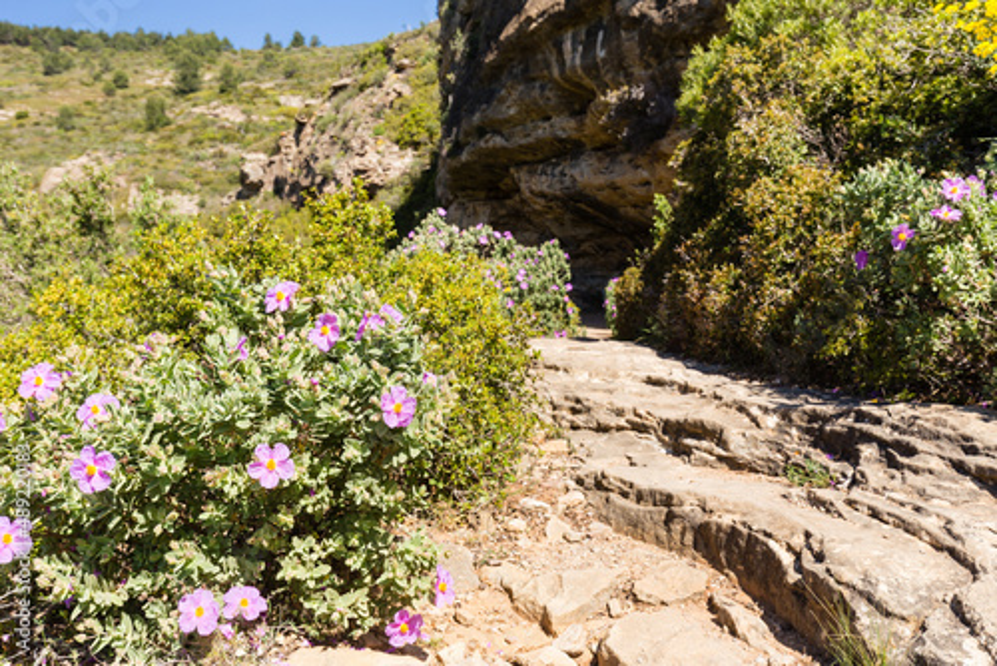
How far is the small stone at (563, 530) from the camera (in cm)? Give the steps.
Opposite edges: (549, 518), (581, 539)
Physical size ≈ 27.4 cm
Size in pixels = sqrt((581 - 549)^2 + (539 - 518)^2) = 38 px
Focal length ≈ 600 px
Distance from the camera = focal length * physical size / size in pixels = 600 * 27.4 / 38 = 432.6 cm
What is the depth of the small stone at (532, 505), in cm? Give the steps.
Opposite edges: (518, 503), (550, 506)
Physical size ≈ 25.2 cm
Size in pixels = sqrt((550 - 518)^2 + (506 - 503)^2) = 32 px
Distance from the camera = focal length * physical size / size in pixels = 600 * 25.2 / 32 = 472.5 cm
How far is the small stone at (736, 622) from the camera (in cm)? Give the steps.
Opposite edges: (708, 601), (771, 647)
Physical size ≈ 39.6 cm
Size in pixels = sqrt((771 - 708)^2 + (647 - 601)^2) = 78 px
Distance from the camera = focal length * physical size / size in pixels = 600 * 39.6 / 78 = 304.6 cm
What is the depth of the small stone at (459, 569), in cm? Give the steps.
Opposite edges: (445, 543), (473, 591)
Physical size ≈ 34.7 cm
Size in pixels = sqrt((473 - 445)^2 + (591 - 543)^2) = 56 px
Distance from the camera = focal length * physical size / size in pixels = 600 * 34.7 / 56 = 371.8 cm
